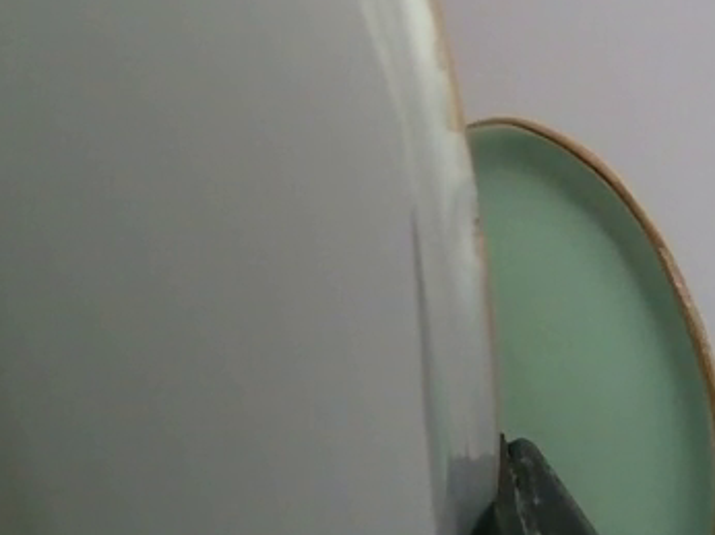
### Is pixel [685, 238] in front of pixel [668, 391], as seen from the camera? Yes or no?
No

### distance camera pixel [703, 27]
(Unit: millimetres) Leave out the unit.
452

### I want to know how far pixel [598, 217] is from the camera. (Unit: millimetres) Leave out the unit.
232

